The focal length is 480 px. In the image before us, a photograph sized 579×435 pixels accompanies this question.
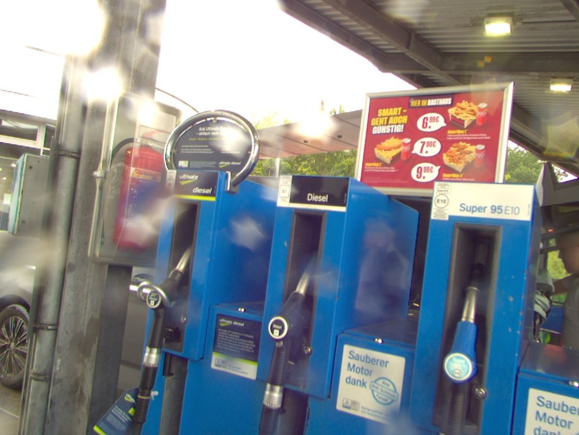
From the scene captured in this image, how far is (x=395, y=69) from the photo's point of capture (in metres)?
1.41

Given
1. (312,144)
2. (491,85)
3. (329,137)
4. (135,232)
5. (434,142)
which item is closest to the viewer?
(491,85)

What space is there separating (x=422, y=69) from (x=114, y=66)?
1.33 m

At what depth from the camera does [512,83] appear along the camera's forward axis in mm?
1263

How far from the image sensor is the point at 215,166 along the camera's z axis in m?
1.31

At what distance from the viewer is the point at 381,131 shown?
138 centimetres

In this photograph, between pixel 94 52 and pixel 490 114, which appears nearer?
pixel 490 114

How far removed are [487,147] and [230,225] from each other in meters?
0.72

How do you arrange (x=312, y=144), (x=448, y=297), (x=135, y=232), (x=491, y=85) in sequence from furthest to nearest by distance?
(x=312, y=144) > (x=448, y=297) > (x=135, y=232) > (x=491, y=85)

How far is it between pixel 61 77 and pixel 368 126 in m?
1.53

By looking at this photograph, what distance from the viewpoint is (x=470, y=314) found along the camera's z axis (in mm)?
2225

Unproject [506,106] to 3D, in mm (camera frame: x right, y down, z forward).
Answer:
(595, -291, 1330)

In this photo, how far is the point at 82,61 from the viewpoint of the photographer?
78.7 inches

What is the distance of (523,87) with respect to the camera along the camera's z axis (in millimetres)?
1248

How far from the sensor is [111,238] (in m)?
1.82

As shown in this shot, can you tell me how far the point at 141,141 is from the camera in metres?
1.82

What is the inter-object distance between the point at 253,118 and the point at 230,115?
0.33 ft

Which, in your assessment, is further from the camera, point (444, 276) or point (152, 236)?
point (444, 276)

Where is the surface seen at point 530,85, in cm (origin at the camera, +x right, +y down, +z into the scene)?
(61, -32, 124)

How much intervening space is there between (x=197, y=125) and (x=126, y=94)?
0.75 metres

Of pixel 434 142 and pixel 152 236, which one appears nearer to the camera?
pixel 434 142

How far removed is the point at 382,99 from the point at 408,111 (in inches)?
3.4

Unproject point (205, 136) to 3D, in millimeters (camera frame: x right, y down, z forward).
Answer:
(-263, -242, 1488)
